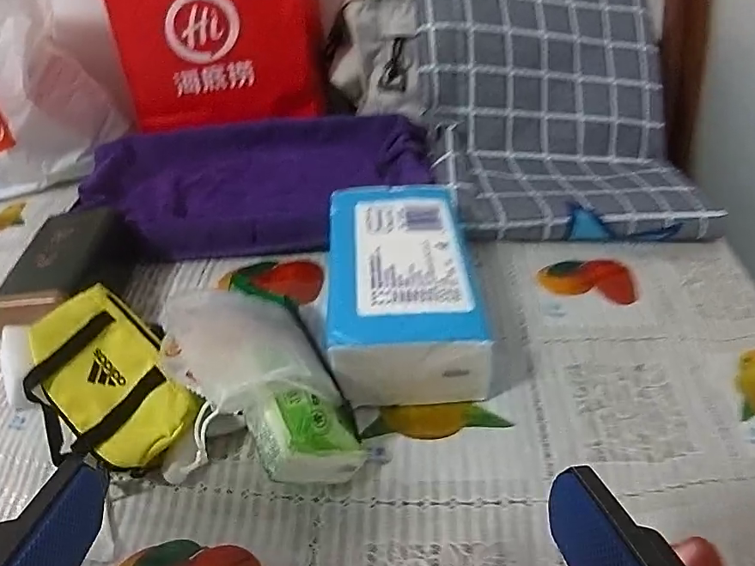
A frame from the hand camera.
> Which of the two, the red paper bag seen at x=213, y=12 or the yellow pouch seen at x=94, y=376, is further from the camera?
the red paper bag
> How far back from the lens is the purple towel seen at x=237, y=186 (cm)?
52.2 cm
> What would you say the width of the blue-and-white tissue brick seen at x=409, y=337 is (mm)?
87 mm
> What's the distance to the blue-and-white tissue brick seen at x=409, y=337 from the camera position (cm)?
27.4 cm
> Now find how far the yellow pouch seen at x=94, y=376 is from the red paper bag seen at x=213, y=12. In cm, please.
42.4 cm
